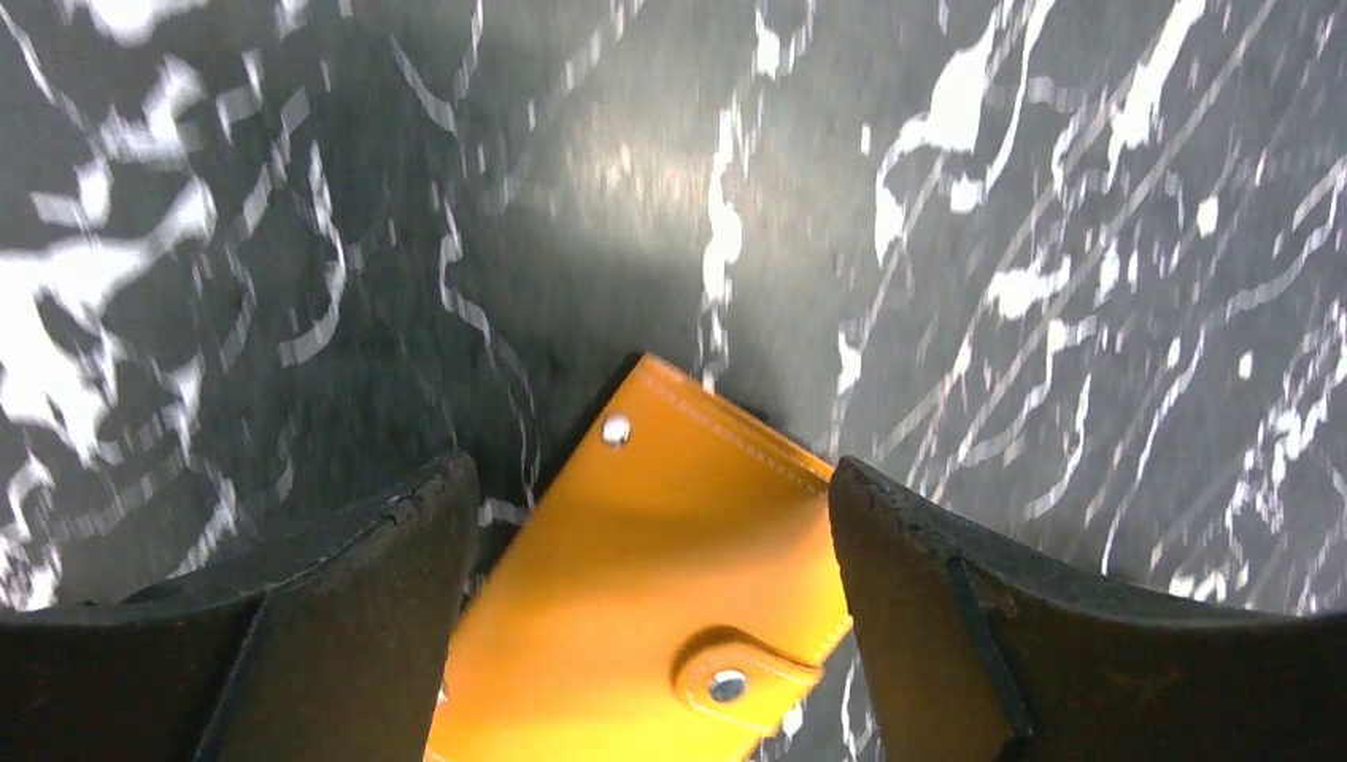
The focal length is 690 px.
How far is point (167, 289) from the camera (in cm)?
12.7
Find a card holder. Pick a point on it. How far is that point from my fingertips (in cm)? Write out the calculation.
Where the fingertips would meet: at (650, 469), depth ≈ 14.9 cm
Card holder: at (656, 623), depth ≈ 15.3 cm
Ahead = object depth − fingertip depth = 15.3 − 14.9 = 0.4 cm
Right of the fingertips ≈ 0.1 cm
Down from the fingertips ≈ 3.5 cm
Total distance = √(ahead² + right² + down²) = √(0.4² + 0.1² + 3.5²) = 3.5 cm
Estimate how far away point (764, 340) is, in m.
0.157
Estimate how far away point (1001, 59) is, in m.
0.149
